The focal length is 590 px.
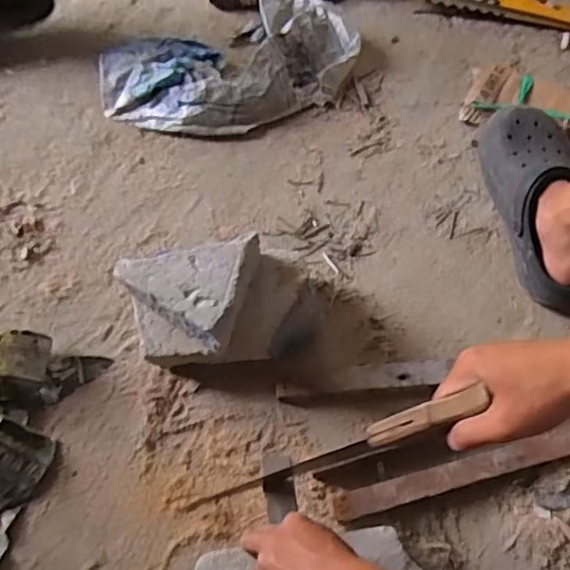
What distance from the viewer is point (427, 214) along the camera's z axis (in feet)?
2.605

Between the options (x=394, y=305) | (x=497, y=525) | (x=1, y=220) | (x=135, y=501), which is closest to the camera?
(x=497, y=525)

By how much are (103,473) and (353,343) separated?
0.328 metres

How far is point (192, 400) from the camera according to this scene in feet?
2.348

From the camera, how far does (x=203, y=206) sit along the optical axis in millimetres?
839

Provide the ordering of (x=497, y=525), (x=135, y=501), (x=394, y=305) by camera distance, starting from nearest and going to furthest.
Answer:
(x=497, y=525) → (x=135, y=501) → (x=394, y=305)

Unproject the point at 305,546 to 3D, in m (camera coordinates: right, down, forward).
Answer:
(0.017, 0.216, 0.466)

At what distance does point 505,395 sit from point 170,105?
0.666 m

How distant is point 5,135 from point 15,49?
0.137 m

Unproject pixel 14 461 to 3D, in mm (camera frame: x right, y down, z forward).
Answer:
(-304, 203, 693)

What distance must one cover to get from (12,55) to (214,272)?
558mm

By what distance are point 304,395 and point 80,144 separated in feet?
1.617

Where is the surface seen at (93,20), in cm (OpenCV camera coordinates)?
(-27.9, -39.0, 98.8)

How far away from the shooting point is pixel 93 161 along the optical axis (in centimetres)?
88.0

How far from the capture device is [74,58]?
981 millimetres

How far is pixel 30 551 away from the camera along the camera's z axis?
660 millimetres

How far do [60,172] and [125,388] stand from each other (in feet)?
1.101

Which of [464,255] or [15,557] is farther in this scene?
[464,255]

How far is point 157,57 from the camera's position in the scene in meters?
0.910

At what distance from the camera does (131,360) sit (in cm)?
74.7

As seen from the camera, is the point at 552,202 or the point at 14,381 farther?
the point at 14,381

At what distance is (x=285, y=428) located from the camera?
0.687m

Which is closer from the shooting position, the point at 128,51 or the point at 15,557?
the point at 15,557
